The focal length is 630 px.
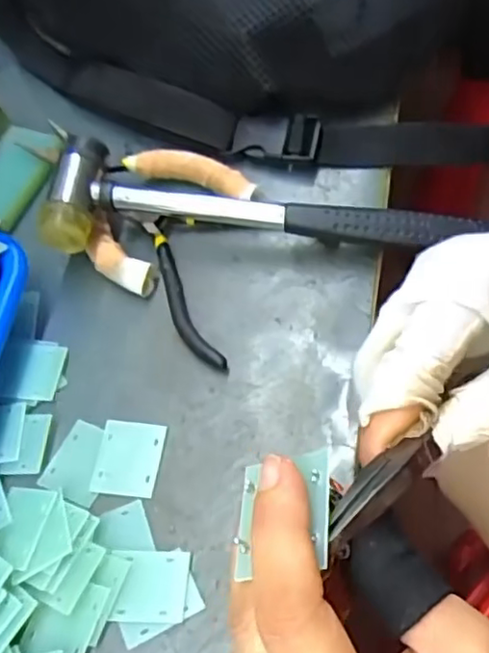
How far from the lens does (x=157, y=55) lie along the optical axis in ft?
1.267

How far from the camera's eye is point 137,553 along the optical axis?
0.906 ft

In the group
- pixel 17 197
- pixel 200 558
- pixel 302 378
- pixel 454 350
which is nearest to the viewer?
pixel 454 350

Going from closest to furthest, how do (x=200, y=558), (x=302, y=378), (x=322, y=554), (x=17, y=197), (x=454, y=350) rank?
(x=322, y=554) → (x=454, y=350) → (x=200, y=558) → (x=302, y=378) → (x=17, y=197)

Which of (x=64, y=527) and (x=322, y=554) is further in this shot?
(x=64, y=527)

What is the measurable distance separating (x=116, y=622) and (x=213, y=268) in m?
0.185

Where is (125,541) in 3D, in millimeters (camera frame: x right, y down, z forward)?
(-51, 96, 280)

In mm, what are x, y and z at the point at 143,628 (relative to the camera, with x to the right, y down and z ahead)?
(-41, 127, 262)

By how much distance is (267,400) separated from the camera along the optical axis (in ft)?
1.005

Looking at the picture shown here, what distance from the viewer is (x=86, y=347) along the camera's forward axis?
339 mm

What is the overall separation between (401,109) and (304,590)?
12.74 inches

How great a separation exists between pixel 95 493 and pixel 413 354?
170 mm

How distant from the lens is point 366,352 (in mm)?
225

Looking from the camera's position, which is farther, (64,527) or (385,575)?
(64,527)

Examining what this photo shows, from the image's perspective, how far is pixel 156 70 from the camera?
391mm

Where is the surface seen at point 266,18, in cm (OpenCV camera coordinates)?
(1.5, -16.5, 36.4)

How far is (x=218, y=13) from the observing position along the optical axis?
1.209 feet

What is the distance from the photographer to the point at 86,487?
0.975 ft

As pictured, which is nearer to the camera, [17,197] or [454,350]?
[454,350]

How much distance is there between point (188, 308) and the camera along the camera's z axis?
34.3 centimetres

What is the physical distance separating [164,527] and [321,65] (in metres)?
0.269

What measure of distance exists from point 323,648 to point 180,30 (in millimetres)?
341

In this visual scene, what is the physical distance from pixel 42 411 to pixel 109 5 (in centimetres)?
23.7
